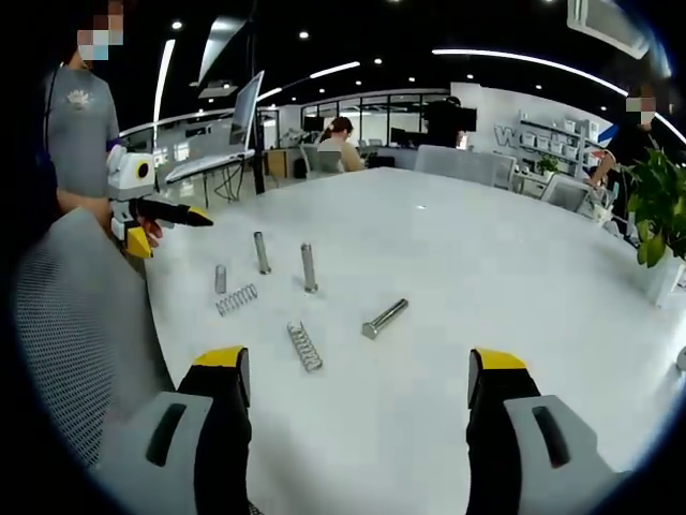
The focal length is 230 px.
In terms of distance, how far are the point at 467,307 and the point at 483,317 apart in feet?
0.073

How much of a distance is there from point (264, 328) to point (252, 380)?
60 mm

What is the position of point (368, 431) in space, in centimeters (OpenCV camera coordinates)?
(1.1, 12.0, 11.7)

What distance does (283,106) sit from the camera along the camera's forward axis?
4.973m

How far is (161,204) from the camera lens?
247 mm

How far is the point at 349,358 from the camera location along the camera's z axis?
0.176m

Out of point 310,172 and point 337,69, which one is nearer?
point 310,172

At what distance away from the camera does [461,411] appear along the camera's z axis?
0.122 meters

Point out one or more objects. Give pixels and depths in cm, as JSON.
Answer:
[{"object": "spring", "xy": [306, 346], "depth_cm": 18.5}]

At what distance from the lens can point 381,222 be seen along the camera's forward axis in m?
0.449

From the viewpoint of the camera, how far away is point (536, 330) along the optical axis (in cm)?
17.7

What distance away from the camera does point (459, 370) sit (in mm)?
156

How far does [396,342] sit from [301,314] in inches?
3.88

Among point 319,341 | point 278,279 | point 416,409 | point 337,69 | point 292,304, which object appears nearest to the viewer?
point 416,409

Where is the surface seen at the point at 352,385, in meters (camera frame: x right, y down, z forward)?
(0.000, 0.101, 0.152)

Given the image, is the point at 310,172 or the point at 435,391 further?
the point at 310,172

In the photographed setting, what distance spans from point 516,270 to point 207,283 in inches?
17.81

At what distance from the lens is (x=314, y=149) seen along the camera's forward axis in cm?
191.0
